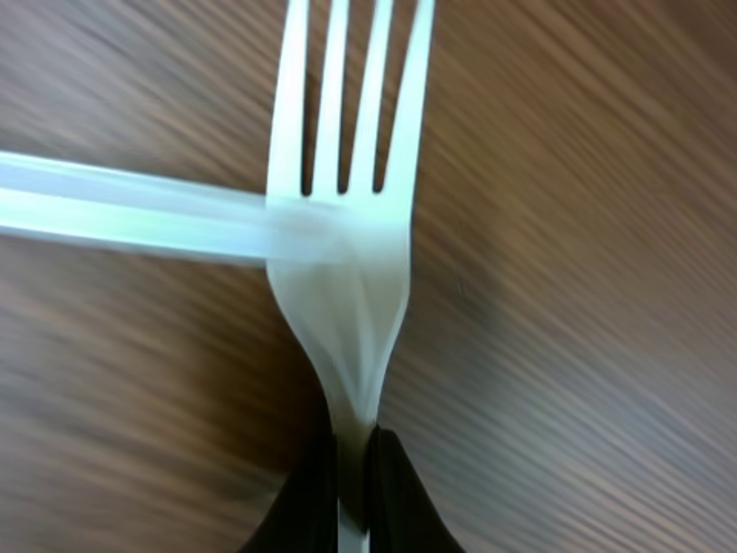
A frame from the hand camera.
1. how far away is the surface at (487,128) from the camera in this shot
Use m. No need to be exact. Format: JSON
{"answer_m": 0.10}
2. Let me check the distance from the surface at (725,194) to the surface at (335,29). Use m. No need to be exact. Format: JSON
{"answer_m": 0.10}
3. Give me the depth of the surface at (335,29). Use m. No need to be exact. Format: JSON
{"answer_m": 0.09}
4. how much further back is the surface at (481,354) compared to the surface at (280,46)
Use m. No need to be exact. Format: JSON
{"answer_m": 0.02}
5. camera to the surface at (349,283) distance pls
Use m. No need to be exact. Format: JSON
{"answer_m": 0.09}
6. What depth does the camera see the surface at (725,194) at in m? No need to be exact. Format: JSON
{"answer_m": 0.12}
